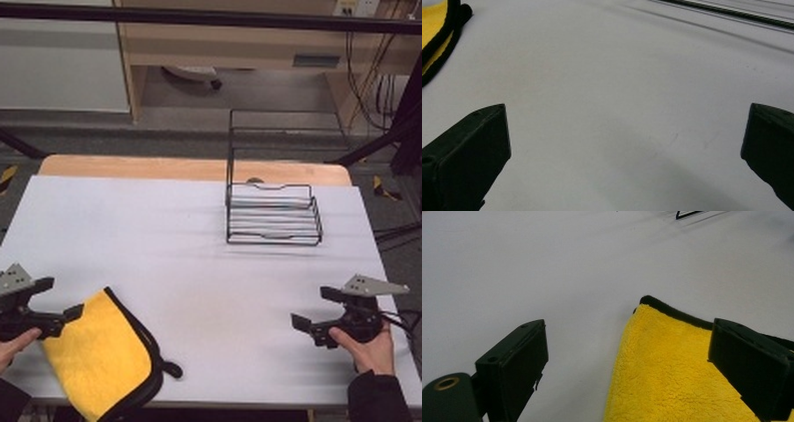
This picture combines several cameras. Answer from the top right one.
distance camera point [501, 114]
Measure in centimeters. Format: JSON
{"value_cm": 8.4}
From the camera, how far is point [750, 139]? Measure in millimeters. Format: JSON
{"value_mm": 85}
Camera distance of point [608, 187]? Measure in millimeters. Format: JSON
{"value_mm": 149}
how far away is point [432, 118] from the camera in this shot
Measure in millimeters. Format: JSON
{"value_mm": 226}
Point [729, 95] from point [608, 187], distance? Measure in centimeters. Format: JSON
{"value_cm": 10.4}
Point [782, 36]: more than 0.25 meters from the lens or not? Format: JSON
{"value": false}
